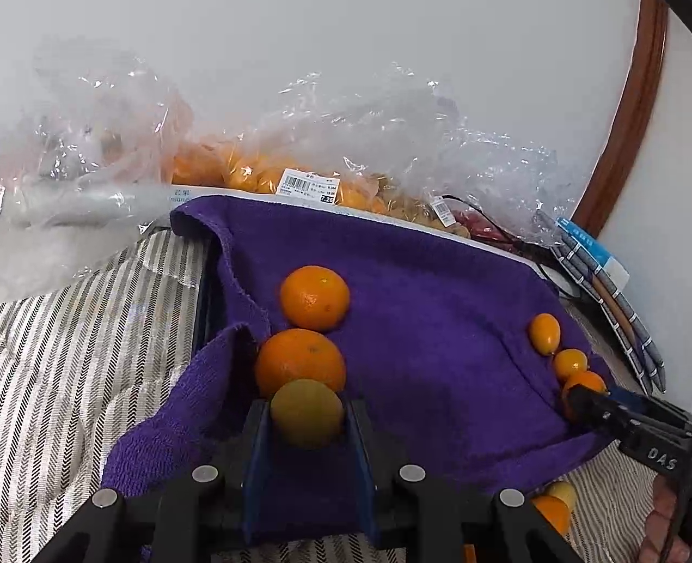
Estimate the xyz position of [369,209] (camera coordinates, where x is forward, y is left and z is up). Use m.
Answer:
(0.329, -0.025, 0.072)

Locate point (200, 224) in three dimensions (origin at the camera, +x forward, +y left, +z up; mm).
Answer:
(206, 96, 40)

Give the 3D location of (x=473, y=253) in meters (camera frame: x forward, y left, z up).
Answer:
(0.314, -0.127, 0.030)

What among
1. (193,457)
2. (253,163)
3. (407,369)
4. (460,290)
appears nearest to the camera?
(193,457)

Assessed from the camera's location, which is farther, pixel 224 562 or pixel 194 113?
pixel 194 113

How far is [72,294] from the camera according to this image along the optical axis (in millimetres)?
160

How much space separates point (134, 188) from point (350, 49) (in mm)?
297

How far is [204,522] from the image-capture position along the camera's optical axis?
0.180 feet

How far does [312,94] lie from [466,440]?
1.230ft

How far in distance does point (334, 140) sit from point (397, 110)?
0.100 metres

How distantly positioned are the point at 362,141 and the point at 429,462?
34.4 centimetres

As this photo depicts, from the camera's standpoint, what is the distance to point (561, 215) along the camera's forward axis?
1.783 feet

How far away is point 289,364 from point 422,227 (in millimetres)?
220

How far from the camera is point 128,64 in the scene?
0.456ft

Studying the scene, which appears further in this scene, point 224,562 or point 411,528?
point 224,562

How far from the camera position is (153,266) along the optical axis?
0.677ft

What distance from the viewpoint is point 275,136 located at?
13.23 inches

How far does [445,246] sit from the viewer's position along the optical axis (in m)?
0.302

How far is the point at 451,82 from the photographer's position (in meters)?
0.394

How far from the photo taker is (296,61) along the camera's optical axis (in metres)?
0.327

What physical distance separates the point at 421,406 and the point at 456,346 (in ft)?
0.232

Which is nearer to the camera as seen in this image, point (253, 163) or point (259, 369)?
point (259, 369)

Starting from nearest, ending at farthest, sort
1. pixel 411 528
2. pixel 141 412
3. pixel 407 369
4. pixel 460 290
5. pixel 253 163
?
pixel 411 528 < pixel 141 412 < pixel 407 369 < pixel 460 290 < pixel 253 163
